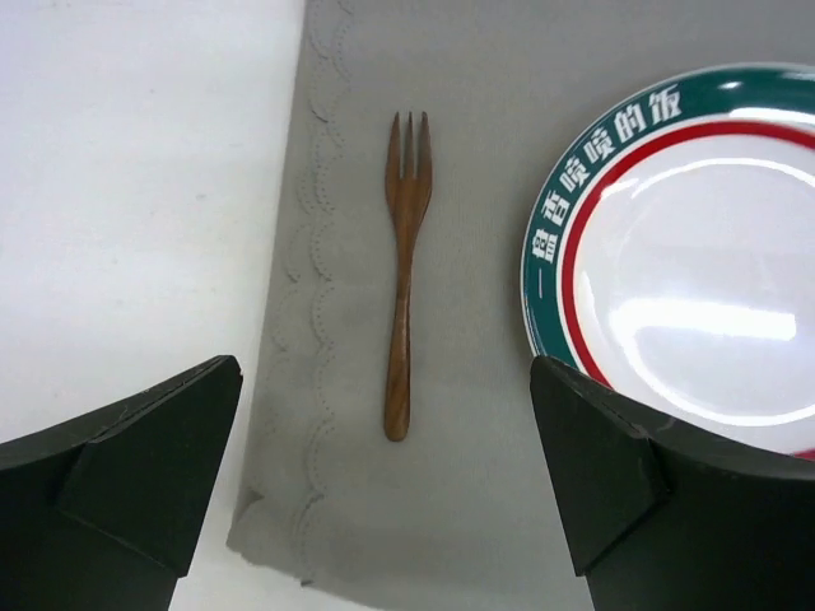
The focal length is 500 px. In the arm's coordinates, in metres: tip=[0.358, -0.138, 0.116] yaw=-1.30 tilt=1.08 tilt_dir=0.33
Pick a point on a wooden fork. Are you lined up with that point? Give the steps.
Wooden fork: at (405, 274)
Where the gripper would land, going straight down: (422, 381)
Gap right in the picture: about -0.006 m
Gap up in the picture: about 0.052 m
Picture right, in the arm's axes = (cos(yaw), sin(yaw)) = (cos(-1.30), sin(-1.30)) = (0.267, -0.964)
Picture up, in the arm's axes = (-sin(yaw), cos(yaw)) = (0.964, 0.267)
Move = gap right * picture right + gap up * picture up = -0.006 * (0.267, -0.964) + 0.052 * (0.964, 0.267) = (0.049, 0.020) m
New position = tip + move = (0.358, -0.138) + (0.049, 0.020) = (0.407, -0.118) m
Length of the move = sqrt(0.049^2 + 0.020^2) = 0.053 m
Lined up (within 0.02 m)? 0.053 >= 0.02, so no
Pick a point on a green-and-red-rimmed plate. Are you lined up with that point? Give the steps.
Green-and-red-rimmed plate: at (688, 253)
Where the gripper would land, going straight down: (422, 381)
Gap right in the picture: about 0.127 m
Gap up in the picture: about 0.056 m
Picture right, in the arm's axes = (cos(yaw), sin(yaw)) = (cos(-1.30), sin(-1.30)) = (0.267, -0.964)
Picture up, in the arm's axes = (-sin(yaw), cos(yaw)) = (0.964, 0.267)
Move = gap right * picture right + gap up * picture up = 0.127 * (0.267, -0.964) + 0.056 * (0.964, 0.267) = (0.088, -0.107) m
New position = tip + move = (0.358, -0.138) + (0.088, -0.107) = (0.446, -0.245) m
Length of the move = sqrt(0.088^2 + (-0.107)^2) = 0.139 m
Lined up (within 0.02 m)? 0.139 >= 0.02, so no
